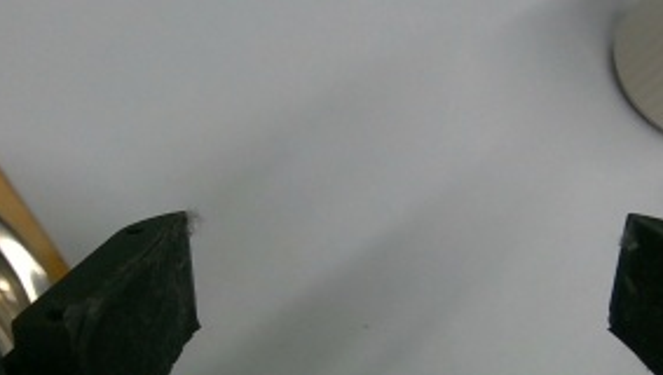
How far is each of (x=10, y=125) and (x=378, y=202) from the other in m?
0.148

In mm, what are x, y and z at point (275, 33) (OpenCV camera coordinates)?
(-25, -70, 236)

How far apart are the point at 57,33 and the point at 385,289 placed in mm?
174

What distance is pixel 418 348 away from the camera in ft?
0.628

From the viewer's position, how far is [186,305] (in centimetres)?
9.2

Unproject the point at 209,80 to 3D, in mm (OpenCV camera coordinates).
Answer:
(-52, -46, 223)

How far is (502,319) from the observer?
20.0 centimetres

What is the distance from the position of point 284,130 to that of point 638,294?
0.157 m

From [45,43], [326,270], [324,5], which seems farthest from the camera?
[324,5]

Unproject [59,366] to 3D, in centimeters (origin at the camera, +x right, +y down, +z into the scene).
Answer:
(-3.3, 2.2, 6.3)

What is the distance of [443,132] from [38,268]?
16.3cm

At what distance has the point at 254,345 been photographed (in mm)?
185

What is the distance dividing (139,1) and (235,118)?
0.072 meters

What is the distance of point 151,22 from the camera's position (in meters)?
0.230

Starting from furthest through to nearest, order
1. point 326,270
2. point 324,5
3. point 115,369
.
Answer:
1. point 324,5
2. point 326,270
3. point 115,369

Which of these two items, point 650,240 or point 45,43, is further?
point 45,43

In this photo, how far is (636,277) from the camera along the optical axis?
3.46 inches

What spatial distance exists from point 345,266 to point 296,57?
0.098 m

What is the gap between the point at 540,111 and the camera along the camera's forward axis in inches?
9.41

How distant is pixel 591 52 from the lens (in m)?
0.257

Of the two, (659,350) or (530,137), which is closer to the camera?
(659,350)

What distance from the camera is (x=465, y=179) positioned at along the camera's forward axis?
0.724ft

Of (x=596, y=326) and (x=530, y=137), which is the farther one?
(x=530, y=137)
